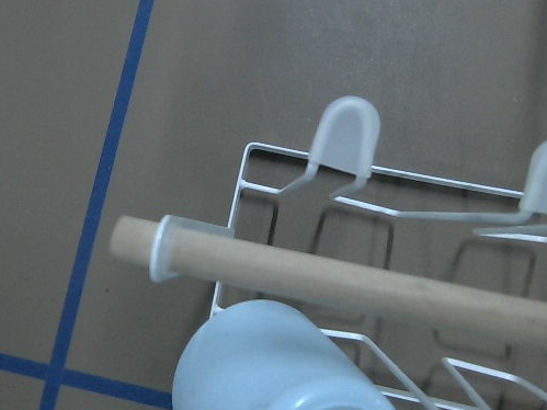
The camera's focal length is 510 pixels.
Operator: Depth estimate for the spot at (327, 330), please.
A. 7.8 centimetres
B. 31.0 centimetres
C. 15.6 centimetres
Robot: B. 31.0 centimetres
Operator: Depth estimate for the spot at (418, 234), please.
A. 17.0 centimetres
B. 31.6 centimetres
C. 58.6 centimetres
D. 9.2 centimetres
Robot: B. 31.6 centimetres
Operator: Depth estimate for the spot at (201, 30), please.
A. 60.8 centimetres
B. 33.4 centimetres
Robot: B. 33.4 centimetres
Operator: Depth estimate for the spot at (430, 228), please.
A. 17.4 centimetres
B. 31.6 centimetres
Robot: B. 31.6 centimetres
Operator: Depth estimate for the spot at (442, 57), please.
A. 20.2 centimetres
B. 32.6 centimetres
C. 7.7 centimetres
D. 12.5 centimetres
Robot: B. 32.6 centimetres
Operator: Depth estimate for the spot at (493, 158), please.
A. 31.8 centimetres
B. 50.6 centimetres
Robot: A. 31.8 centimetres
